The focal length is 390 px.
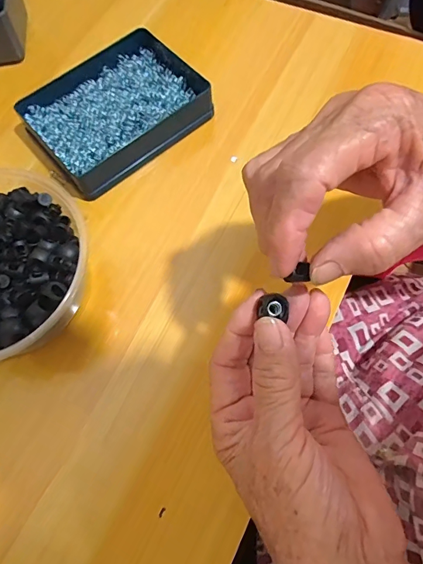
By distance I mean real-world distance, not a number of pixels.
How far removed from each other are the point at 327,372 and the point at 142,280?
0.161 meters

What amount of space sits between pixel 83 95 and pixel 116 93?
3.1cm

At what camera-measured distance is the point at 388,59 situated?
0.418 metres

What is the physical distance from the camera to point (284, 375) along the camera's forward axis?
179mm

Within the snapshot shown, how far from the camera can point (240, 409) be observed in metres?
0.204

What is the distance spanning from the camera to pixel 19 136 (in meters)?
0.374

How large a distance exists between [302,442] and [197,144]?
0.283m

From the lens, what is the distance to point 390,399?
0.276m

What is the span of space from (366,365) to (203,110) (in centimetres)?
26.6

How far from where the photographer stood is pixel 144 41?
0.378 metres

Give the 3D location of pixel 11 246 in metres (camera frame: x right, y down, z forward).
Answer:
(-0.140, -0.025, 0.274)

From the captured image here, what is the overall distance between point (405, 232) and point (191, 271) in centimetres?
17.7

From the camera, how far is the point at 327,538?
0.506 feet

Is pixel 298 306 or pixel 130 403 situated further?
pixel 130 403

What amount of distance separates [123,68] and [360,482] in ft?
1.267

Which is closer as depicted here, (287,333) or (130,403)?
(287,333)

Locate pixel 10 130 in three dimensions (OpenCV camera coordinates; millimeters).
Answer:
(-193, -145, 377)

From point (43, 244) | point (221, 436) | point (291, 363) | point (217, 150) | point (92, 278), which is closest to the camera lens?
point (291, 363)

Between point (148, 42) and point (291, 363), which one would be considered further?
point (148, 42)

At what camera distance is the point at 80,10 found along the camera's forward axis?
45.6 cm

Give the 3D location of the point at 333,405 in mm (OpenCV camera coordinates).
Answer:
(69, 70, 221)

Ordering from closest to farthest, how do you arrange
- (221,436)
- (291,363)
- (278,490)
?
1. (278,490)
2. (291,363)
3. (221,436)

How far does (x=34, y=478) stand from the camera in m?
0.268
